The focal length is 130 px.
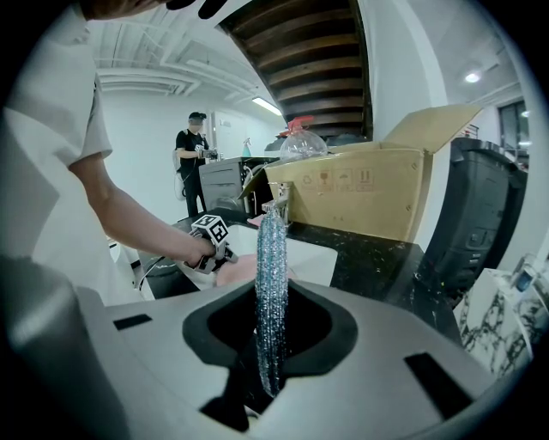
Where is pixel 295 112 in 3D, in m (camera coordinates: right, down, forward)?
(0.320, -1.629, 1.688)

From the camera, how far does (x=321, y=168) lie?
384 mm

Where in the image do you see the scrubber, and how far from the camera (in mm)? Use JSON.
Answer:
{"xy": [273, 250], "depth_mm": 95}

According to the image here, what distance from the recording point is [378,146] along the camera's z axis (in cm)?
61.2

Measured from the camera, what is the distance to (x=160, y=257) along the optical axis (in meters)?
0.32

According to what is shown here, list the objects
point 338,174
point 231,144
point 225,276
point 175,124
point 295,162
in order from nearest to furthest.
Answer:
point 225,276, point 338,174, point 295,162, point 175,124, point 231,144

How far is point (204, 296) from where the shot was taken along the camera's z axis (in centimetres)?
6.8

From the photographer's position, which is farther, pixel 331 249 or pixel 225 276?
pixel 331 249

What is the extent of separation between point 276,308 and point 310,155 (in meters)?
0.59

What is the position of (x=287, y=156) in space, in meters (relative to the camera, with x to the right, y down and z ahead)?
(0.062, -0.287, 0.587)

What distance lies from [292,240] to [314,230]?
94 mm

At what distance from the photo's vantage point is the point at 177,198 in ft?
6.10

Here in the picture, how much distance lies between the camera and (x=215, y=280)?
0.27 metres

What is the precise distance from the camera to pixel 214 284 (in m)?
0.26

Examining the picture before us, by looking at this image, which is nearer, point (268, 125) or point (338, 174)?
point (338, 174)

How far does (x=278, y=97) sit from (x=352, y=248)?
7.140ft

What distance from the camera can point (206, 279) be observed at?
0.27m

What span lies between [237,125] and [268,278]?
10.876ft
